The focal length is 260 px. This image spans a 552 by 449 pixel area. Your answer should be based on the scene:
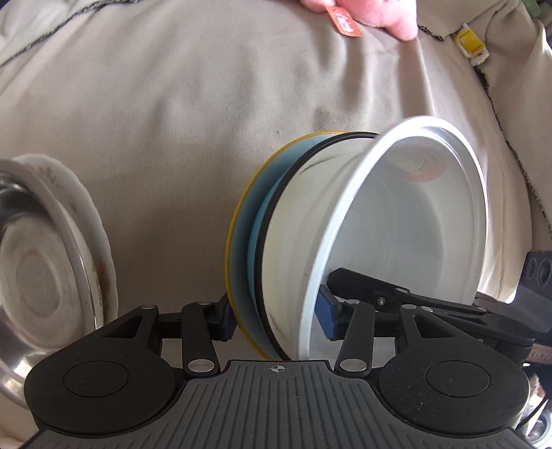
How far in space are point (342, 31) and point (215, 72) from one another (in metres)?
0.160

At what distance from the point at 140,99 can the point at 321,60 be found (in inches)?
7.13

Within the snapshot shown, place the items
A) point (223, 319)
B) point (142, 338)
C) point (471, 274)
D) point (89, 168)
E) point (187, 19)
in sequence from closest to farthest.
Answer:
point (142, 338), point (223, 319), point (471, 274), point (89, 168), point (187, 19)

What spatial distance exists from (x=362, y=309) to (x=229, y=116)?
17.5 centimetres

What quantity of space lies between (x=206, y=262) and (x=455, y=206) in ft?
0.561

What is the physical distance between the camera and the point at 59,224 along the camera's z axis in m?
0.097

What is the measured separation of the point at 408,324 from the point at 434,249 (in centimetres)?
8.6

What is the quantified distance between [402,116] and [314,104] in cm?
10.9

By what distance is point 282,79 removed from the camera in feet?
0.693

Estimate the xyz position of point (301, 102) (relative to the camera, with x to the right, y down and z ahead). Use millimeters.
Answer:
(21, -114, 214)

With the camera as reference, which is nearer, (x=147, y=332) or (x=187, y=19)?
(x=147, y=332)

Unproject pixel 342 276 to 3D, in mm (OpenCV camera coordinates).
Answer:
(38, 29, 146)

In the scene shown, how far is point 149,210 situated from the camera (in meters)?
0.176

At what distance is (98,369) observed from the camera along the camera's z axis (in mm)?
48

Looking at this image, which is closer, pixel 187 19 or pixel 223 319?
pixel 223 319

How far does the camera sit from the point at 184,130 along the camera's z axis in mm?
186

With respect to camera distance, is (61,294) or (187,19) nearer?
(61,294)

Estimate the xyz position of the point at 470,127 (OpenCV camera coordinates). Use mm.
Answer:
(295, -153, 291)

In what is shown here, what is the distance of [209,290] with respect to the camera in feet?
0.601

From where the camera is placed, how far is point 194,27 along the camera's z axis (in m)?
0.194

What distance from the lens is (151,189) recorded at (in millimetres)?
177

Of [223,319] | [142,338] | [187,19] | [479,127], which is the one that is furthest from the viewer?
[479,127]

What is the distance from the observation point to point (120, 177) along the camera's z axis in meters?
0.172
